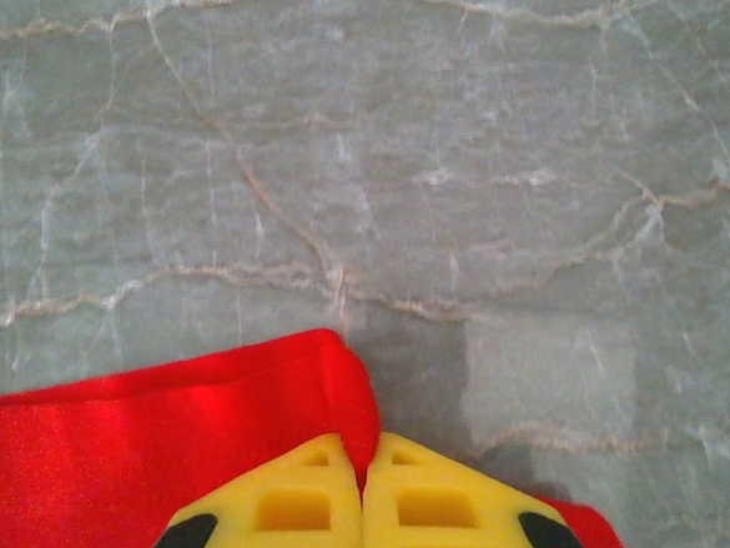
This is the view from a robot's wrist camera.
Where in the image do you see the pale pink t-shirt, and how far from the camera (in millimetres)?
I can't tell, because I don't see any pale pink t-shirt.
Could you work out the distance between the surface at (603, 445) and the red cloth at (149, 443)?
Somewhere around 92 millimetres.
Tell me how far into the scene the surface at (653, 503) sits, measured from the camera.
Depth: 94 millimetres.
